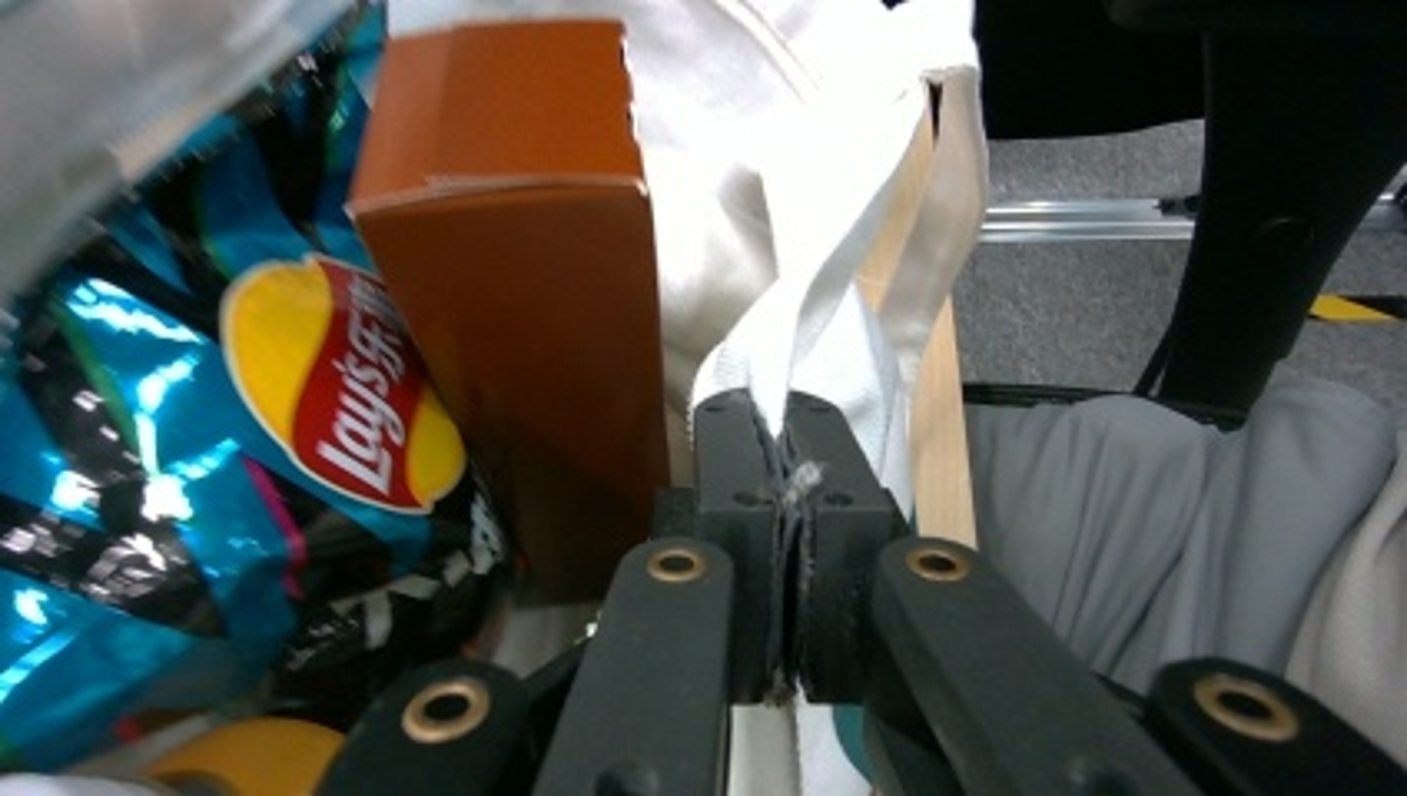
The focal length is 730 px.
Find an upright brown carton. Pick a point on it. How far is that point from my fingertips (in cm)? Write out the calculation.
Where the fingertips would meet: pixel (765, 446), depth ≈ 11.4 cm
Upright brown carton: pixel (516, 283), depth ≈ 12.9 cm
Forward = object depth - fingertip depth = 12.9 - 11.4 = 1.5 cm
Right of the fingertips ≈ -4.3 cm
Down from the fingertips ≈ -2.8 cm
Straight-line distance = √(forward² + right² + down²) = √(1.5² + (-4.3)² + (-2.8)²) = 5.3 cm
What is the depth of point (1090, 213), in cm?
106.7
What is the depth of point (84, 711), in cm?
10.8
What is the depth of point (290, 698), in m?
0.135
